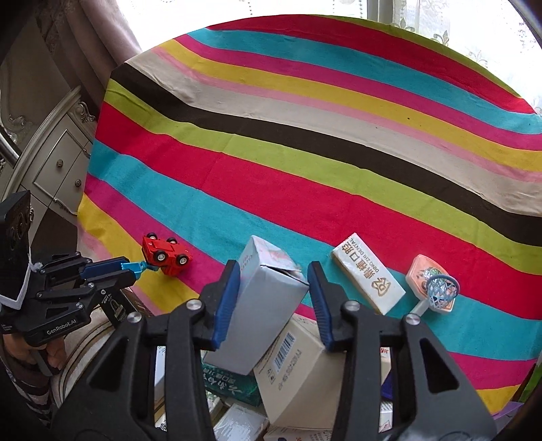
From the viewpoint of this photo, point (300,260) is 0.200 metres away.
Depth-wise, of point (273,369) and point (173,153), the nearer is point (273,369).
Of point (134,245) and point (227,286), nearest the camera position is point (227,286).
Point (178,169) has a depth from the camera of 0.269 metres.
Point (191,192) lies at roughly 0.252 metres from the camera.
